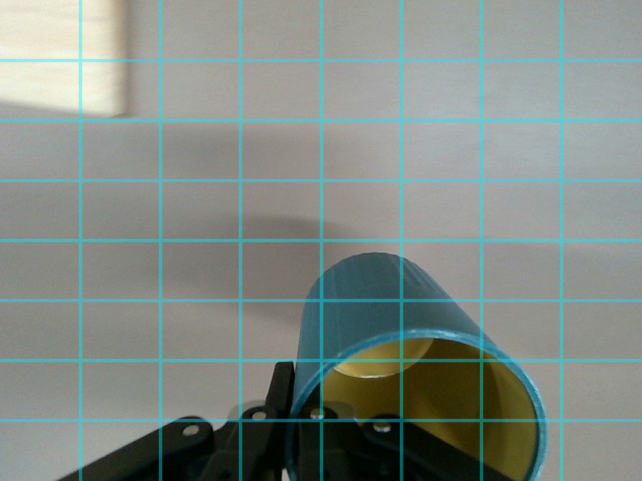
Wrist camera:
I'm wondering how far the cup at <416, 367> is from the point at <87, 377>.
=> approx. 329 millimeters
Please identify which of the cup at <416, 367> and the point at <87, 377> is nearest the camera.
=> the cup at <416, 367>
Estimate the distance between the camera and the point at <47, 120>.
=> approx. 302 millimeters
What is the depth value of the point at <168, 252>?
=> approx. 328 millimeters
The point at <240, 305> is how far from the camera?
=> approx. 338 millimeters
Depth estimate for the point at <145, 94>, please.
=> approx. 293 millimeters
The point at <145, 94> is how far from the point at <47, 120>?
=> approx. 84 millimeters
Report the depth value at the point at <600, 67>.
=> approx. 267 millimeters
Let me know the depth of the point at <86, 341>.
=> approx. 359 millimeters
